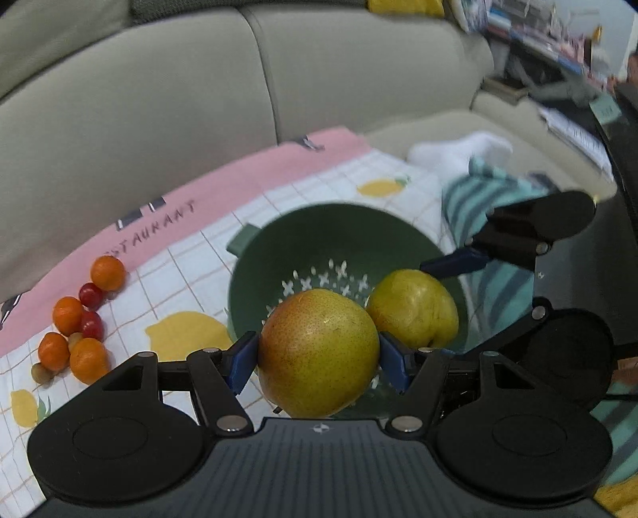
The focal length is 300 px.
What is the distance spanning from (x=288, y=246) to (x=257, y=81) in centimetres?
32.5

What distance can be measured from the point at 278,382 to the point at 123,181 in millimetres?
392

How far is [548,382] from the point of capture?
82 mm

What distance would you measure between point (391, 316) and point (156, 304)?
0.24 meters

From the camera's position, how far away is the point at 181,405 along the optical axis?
0.22 metres

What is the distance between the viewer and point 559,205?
0.13 meters

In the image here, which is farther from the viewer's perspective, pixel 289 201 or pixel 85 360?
pixel 289 201

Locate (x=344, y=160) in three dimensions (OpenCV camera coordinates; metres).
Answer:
(0.039, -0.170, 0.462)

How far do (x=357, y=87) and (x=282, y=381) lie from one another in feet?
1.92

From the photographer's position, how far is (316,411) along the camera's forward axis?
0.12 metres

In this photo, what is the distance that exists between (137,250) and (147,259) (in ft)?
0.08

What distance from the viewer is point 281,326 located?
12.8cm

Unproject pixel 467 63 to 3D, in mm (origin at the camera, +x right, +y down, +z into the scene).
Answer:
(467, -641, 698)

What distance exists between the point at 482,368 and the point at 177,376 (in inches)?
3.97

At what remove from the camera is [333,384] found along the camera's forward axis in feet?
0.38

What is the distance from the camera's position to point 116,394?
0.06m

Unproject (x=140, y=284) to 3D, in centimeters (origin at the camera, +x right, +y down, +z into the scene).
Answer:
(-20.6, 2.1, 29.8)

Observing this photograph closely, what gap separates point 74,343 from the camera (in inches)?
8.82

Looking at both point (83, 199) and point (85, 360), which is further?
point (83, 199)

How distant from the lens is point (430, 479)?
0.04 metres

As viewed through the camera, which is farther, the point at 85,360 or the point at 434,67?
the point at 434,67

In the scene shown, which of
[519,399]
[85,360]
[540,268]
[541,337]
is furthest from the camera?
[85,360]

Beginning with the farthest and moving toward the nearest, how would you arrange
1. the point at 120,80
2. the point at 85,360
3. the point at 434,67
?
the point at 434,67, the point at 120,80, the point at 85,360
